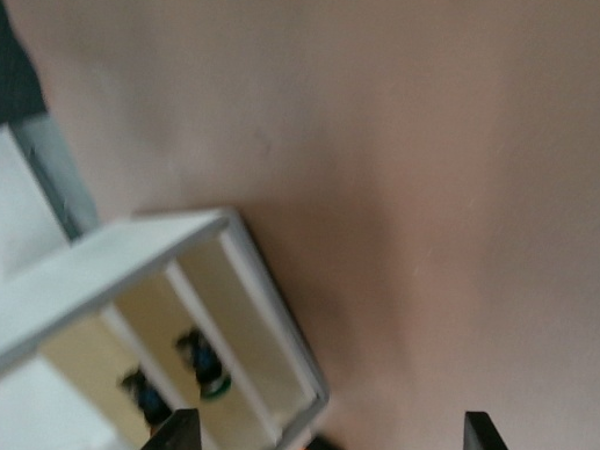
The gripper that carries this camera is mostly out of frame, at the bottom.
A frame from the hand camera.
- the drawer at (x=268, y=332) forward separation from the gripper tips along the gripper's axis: 36.7 cm
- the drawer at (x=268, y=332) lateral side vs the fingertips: left
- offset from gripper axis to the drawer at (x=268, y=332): left: 9.9 cm and down: 4.9 cm
